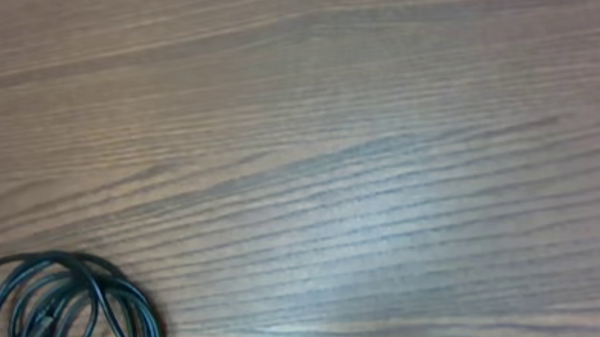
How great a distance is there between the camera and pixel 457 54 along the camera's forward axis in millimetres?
351

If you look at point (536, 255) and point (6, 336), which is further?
point (6, 336)

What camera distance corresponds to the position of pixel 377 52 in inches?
14.08

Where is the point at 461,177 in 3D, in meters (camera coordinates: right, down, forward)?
(0.104, 0.006, 0.327)

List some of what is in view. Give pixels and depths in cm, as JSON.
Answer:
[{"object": "coil", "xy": [51, 311], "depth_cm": 32.9}]

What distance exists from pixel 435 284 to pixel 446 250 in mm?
22

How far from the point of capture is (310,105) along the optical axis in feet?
1.158

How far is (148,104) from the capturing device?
0.368 metres

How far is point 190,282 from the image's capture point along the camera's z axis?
328 mm

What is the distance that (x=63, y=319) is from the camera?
1.084ft

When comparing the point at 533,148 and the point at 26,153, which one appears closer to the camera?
the point at 533,148

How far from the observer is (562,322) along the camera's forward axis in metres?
0.297

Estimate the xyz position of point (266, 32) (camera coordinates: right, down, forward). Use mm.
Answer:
(-25, -100, 372)

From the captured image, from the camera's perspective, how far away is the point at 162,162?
35.4 centimetres

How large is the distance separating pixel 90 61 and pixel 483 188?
0.303 m

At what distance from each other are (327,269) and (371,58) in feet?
0.494

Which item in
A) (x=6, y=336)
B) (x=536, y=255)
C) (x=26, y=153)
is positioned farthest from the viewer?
(x=26, y=153)

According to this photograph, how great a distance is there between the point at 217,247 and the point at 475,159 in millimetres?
181
